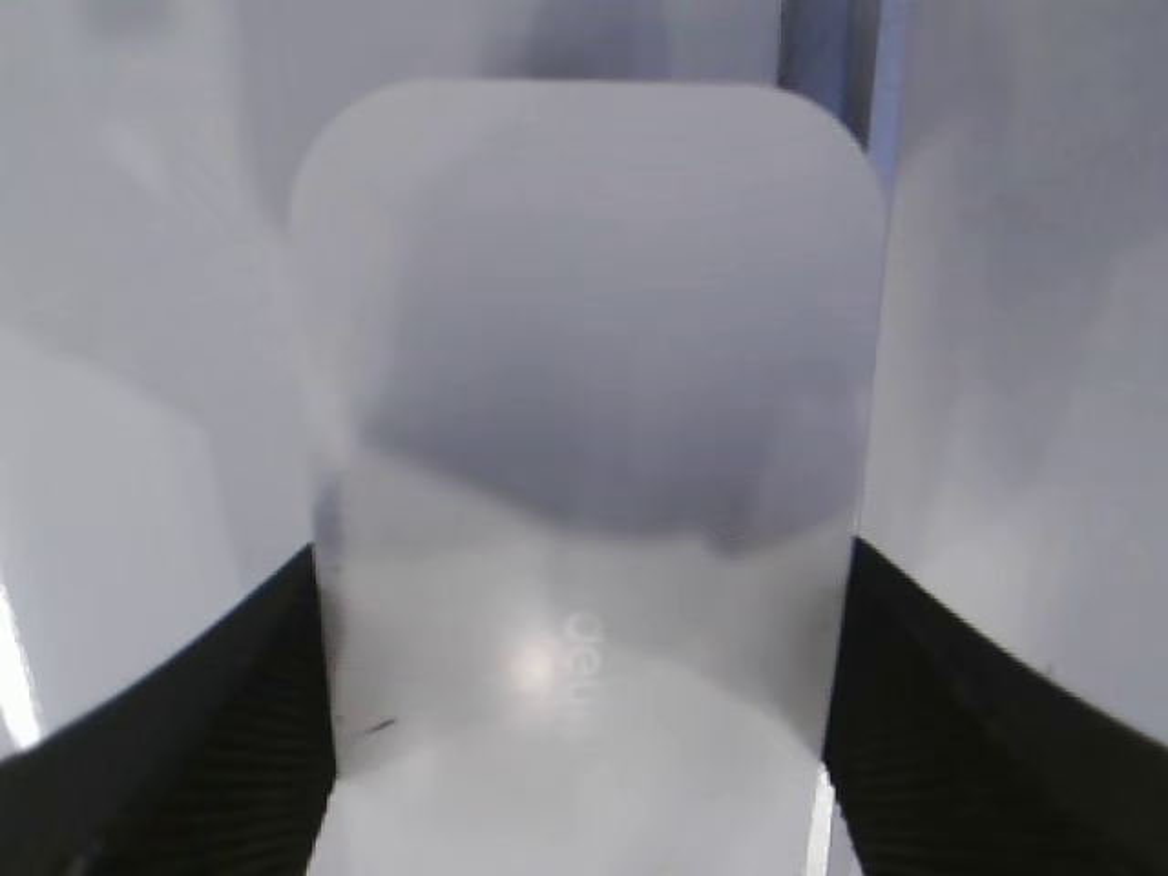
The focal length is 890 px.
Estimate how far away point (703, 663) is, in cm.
10.6
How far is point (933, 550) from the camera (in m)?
0.175
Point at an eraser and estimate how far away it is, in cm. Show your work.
Position in the image: (584, 418)
Edge pixels: (325, 478), (862, 478)
Size in the image = 862 − 325 = 537 px
True size ≈ 5.9 cm
Depth = focal length × true size ÷ size in the image = 890 × 5.9 ÷ 537 = 9.8 cm
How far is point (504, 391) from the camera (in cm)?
9.5
